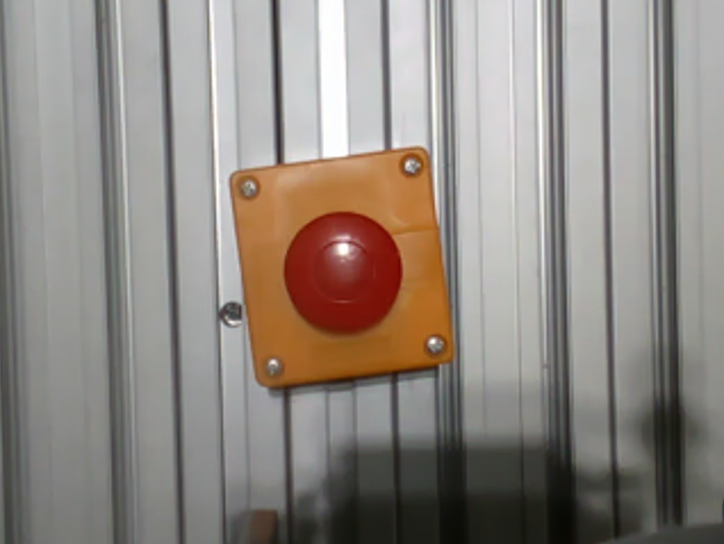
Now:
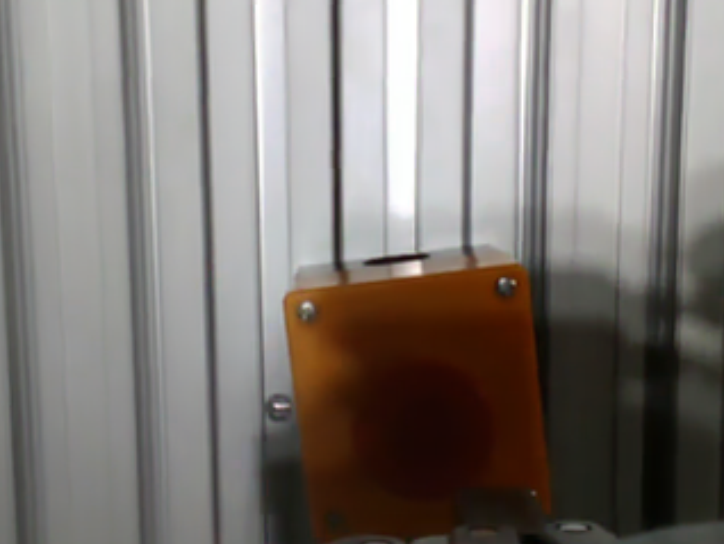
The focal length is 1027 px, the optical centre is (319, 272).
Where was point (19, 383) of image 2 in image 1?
[4, 284]
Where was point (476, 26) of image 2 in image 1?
out of view
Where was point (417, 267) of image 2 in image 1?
[342, 161]
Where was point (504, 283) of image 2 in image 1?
[410, 164]
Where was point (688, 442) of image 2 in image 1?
[579, 329]
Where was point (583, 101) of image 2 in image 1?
[481, 40]
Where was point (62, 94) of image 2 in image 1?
[46, 36]
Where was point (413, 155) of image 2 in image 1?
[341, 86]
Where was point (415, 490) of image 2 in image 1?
[339, 331]
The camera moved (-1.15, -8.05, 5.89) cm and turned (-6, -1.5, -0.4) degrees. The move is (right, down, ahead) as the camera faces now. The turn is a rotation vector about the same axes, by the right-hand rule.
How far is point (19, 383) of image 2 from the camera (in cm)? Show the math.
In image 1: (4, 284)
Lens distortion: small
Corrected for the turn = (4, 284) rotated by (6, 1.5, 0.4) degrees = (32, 174)
Shift in y = 174 - 383 = -209 px
Pixels from centre = 174 - 272 = -98 px
Depth = (focal length · move down - pixels from centre · move ahead) / shift = (1027 · (-8.05) - (-98) · 5.89) / (-209) = (-8267.35 - (-577.22)) / (-209) = -7690.13 / (-209) = 36.8 cm
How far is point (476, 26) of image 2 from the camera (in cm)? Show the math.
In image 1: out of view, so can't triangulate
Estimated depth ≈ 34.9 cm
